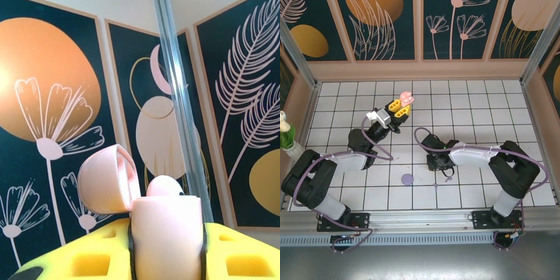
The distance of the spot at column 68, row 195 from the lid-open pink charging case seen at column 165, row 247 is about 533 mm.
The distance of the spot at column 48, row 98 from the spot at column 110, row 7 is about 339 mm.
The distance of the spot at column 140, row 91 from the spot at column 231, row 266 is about 730 mm.
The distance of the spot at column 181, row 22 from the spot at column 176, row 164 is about 449 mm.
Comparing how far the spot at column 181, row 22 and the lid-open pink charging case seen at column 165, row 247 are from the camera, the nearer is the lid-open pink charging case seen at column 165, row 247.
